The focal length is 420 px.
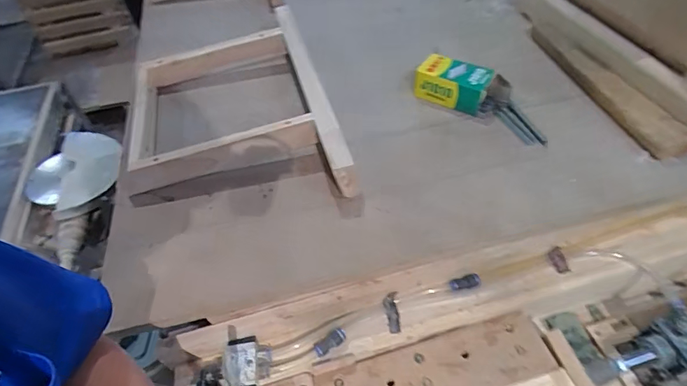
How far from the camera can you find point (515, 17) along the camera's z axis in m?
0.88

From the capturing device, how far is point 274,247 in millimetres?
546

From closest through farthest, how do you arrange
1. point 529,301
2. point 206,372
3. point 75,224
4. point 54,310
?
point 54,310 < point 206,372 < point 529,301 < point 75,224

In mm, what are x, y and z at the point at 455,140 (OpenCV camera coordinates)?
(171, -80, 639)

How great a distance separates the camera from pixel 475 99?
2.226 feet

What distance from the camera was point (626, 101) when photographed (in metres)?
0.63

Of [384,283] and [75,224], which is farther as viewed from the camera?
[75,224]

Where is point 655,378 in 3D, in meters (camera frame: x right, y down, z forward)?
(0.398, 0.237, 0.531)

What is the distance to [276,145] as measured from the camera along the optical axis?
1.962 feet

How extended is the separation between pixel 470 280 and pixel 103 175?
85.8 centimetres

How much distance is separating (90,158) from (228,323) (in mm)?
745

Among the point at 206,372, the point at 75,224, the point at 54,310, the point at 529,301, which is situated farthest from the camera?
the point at 75,224

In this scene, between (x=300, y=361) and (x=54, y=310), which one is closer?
(x=54, y=310)

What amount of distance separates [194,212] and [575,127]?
1.916 ft

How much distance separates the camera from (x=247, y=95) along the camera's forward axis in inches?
30.01

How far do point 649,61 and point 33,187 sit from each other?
1.30 meters

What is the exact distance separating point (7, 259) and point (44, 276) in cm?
2.9

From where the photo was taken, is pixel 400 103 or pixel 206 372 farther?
pixel 400 103

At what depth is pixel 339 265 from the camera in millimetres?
519

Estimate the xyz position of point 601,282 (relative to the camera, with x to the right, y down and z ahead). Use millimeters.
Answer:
(351, 122, 566)

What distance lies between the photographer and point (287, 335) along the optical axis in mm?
526

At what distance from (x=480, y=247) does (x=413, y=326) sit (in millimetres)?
133

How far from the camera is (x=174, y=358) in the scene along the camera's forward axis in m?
0.50
